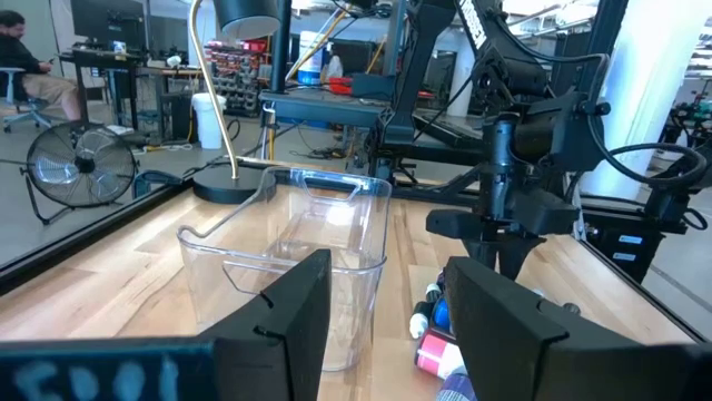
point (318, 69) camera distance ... 1.316 metres
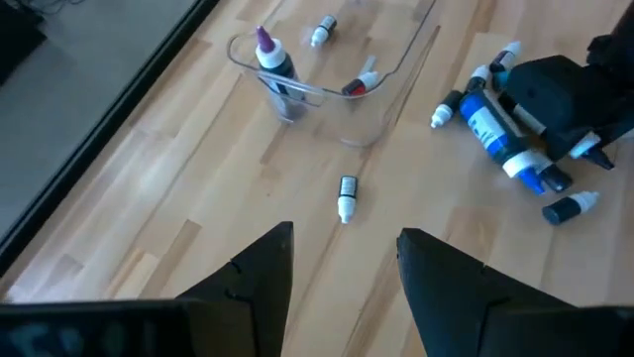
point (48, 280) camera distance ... 0.372 metres
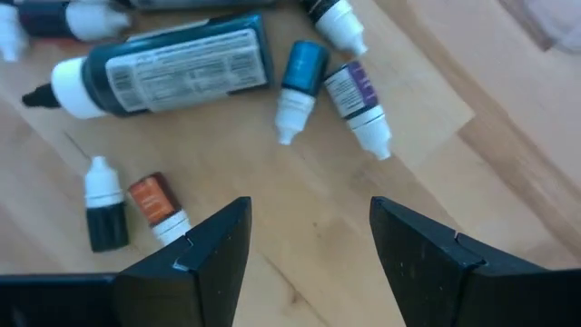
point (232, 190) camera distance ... 0.159 metres
